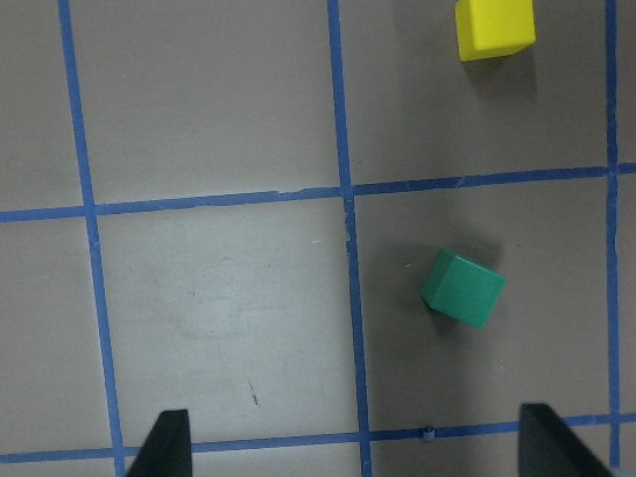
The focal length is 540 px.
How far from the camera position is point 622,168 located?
495mm

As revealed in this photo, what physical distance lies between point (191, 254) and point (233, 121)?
129 mm

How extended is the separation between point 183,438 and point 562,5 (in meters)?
0.49

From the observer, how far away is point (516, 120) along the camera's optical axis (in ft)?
1.60

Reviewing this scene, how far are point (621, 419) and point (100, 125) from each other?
564 millimetres

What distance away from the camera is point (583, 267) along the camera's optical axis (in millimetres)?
507

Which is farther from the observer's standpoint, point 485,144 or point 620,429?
point 620,429

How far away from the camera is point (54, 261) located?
0.50m

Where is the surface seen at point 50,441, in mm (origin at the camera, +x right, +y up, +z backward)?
(-261, -199, -527)

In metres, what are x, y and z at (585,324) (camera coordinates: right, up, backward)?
(0.251, -0.080, -0.515)

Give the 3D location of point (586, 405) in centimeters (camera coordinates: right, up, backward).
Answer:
(25.7, -16.0, -52.6)

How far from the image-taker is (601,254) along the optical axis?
0.51 meters

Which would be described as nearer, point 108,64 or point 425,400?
point 108,64

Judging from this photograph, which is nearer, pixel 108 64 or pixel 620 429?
pixel 108 64

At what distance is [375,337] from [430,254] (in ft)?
0.31

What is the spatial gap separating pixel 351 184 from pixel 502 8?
0.19m

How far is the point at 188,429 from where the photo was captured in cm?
14.5

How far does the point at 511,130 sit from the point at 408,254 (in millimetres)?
145

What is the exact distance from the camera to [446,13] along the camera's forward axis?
47.5 cm

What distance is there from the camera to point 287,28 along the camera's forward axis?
476 mm

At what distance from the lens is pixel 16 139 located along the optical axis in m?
0.49
